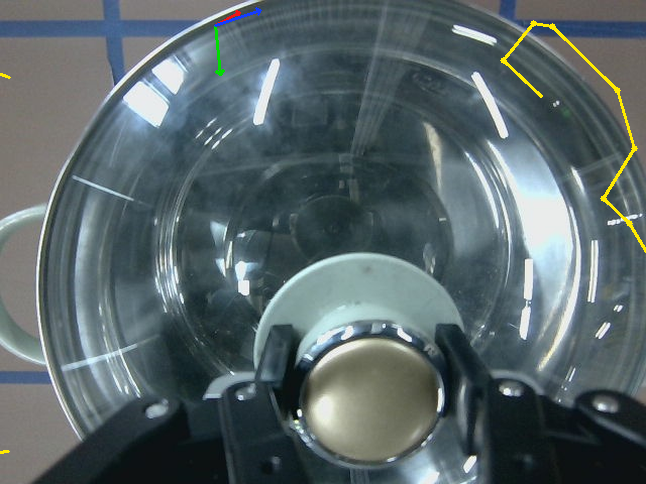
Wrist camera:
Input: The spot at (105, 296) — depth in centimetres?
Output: 19.3
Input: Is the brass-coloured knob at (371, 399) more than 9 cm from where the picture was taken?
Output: yes
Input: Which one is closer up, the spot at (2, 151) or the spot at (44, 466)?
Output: spot at (2, 151)
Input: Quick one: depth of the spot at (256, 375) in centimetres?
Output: 12.4
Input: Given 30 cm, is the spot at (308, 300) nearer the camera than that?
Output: yes
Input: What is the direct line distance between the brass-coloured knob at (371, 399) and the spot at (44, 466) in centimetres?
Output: 35.0
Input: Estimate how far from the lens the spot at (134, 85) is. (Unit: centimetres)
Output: 16.9
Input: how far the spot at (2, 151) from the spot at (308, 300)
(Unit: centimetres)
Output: 27.0
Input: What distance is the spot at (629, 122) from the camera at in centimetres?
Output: 30.2
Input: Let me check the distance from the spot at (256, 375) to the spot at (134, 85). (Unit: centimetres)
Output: 11.4
